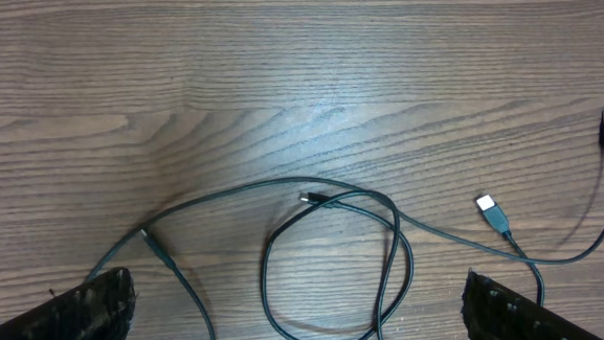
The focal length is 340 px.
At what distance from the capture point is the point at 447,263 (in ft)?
1.081

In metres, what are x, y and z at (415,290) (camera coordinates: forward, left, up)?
(0.326, -0.109, -0.116)

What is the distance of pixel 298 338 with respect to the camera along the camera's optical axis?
0.313m

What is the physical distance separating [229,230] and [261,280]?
0.053m

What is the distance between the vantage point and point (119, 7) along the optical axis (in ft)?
0.928

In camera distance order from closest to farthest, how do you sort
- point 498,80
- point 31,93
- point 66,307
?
point 66,307
point 31,93
point 498,80

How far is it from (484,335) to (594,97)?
1.247ft

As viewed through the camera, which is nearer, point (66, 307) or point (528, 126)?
point (66, 307)

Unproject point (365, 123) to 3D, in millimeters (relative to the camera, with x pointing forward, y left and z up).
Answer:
(314, -59, 42)

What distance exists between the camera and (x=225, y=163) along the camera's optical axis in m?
0.298

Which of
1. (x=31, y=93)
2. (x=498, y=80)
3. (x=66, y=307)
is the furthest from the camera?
(x=498, y=80)

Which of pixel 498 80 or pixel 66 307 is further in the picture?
pixel 498 80

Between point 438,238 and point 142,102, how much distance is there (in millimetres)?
296

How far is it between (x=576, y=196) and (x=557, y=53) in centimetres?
14.7

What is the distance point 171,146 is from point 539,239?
0.369 m

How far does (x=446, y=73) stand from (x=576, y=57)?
0.471 feet

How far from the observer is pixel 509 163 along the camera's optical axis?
33.4 centimetres

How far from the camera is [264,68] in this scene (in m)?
0.300

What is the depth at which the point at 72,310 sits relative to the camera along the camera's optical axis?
0.070 metres

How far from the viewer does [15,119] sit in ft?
0.904

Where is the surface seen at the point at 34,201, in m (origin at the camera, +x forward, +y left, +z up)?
(0.279, 0.221, -0.026)

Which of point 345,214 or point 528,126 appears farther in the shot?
point 528,126

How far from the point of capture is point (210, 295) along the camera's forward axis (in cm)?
30.1
